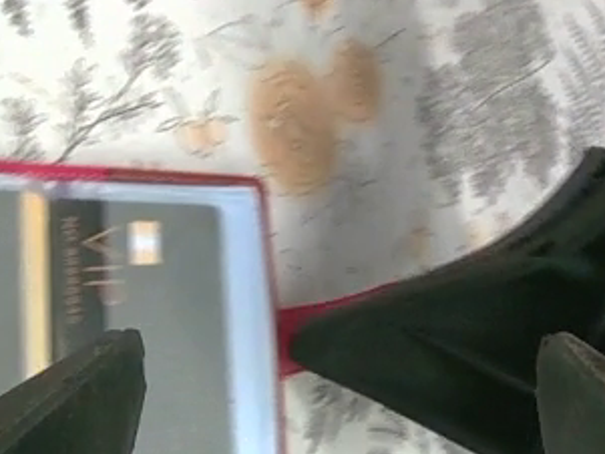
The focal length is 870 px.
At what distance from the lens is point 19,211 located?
195 millimetres

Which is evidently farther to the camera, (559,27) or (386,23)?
(559,27)

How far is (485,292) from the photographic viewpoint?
0.252 m

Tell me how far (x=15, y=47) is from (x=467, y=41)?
0.231 meters

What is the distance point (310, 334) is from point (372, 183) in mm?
82

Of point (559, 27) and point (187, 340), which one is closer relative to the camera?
point (187, 340)

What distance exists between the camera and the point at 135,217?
0.221 m

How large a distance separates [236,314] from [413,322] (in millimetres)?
53

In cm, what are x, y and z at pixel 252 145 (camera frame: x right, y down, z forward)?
(-1.5, -2.5, 27.1)

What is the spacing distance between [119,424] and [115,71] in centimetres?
12.4

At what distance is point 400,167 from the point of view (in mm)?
337

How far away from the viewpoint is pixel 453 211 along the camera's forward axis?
36.3 cm

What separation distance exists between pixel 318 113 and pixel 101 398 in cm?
19.0

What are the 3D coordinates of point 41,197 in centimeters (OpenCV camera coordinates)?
(-5.9, -0.7, 20.0)

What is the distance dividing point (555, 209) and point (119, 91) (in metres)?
0.137

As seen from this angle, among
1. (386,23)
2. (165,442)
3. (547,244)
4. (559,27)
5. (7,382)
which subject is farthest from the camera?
(559,27)

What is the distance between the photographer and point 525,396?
0.827 feet

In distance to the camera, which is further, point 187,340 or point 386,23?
point 386,23

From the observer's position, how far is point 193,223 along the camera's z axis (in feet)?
0.772

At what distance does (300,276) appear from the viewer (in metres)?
0.284

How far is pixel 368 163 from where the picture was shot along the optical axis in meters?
0.319

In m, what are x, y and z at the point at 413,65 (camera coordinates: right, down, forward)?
(0.045, -0.065, 0.348)

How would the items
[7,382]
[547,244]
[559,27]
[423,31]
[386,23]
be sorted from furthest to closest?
1. [559,27]
2. [423,31]
3. [386,23]
4. [547,244]
5. [7,382]
